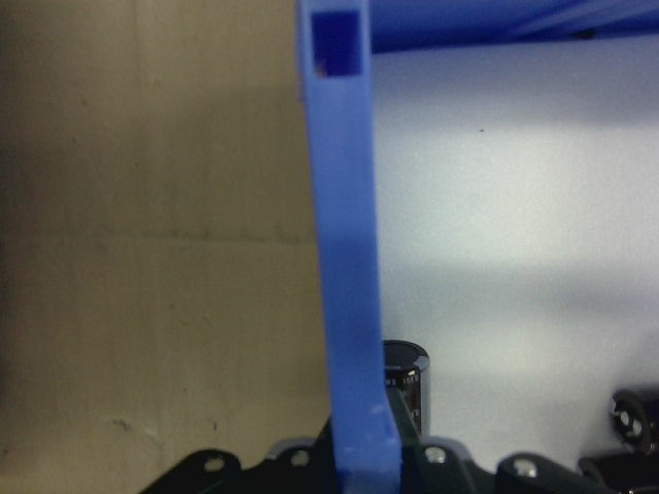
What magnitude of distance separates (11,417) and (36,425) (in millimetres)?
16

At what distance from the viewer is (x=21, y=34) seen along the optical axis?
242mm

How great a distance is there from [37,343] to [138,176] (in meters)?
0.128

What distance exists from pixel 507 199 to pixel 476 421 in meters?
0.150

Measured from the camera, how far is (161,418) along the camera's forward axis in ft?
1.044

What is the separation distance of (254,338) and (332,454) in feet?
0.638

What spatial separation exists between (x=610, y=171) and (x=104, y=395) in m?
0.340

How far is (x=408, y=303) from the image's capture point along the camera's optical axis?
0.949 feet

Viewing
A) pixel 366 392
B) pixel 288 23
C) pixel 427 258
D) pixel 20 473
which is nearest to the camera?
pixel 366 392

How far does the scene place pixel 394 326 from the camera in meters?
0.293

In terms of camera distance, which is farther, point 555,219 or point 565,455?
point 565,455

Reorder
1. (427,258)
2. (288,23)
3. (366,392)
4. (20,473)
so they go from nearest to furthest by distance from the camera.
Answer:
(366,392) → (288,23) → (427,258) → (20,473)

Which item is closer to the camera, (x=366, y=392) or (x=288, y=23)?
(x=366, y=392)

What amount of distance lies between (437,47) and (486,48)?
0.027 meters

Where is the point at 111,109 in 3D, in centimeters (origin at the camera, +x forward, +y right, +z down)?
(25.6, -12.0, -7.4)

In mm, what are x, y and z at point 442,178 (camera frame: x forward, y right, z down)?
(269, 61, -38)

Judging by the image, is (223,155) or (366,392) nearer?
(366,392)

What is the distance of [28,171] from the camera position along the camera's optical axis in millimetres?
264

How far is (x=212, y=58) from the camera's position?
25.1 cm

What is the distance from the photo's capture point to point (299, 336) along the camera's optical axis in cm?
30.4

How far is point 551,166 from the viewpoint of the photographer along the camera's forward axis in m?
0.269

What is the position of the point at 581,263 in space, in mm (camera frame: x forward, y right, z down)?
(287, 149, 11)

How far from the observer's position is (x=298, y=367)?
0.311 metres
